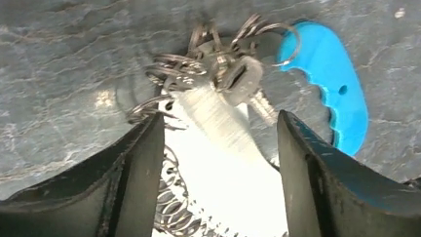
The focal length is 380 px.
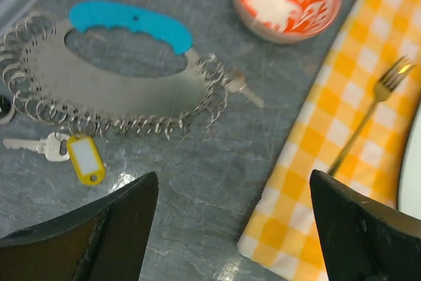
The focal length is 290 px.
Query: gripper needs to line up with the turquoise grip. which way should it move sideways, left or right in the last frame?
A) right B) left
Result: B
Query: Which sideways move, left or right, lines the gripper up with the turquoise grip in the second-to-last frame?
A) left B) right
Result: B
